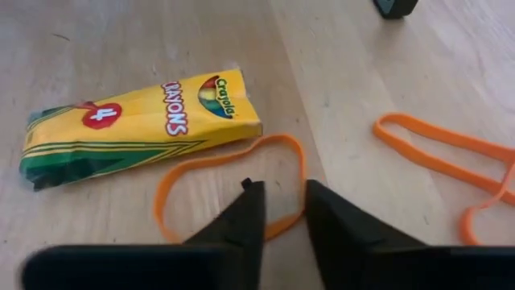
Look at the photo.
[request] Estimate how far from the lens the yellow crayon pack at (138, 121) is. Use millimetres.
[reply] Looks like 98 millimetres.
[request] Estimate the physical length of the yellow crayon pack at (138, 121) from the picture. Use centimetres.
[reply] It comes to about 8.5 centimetres.
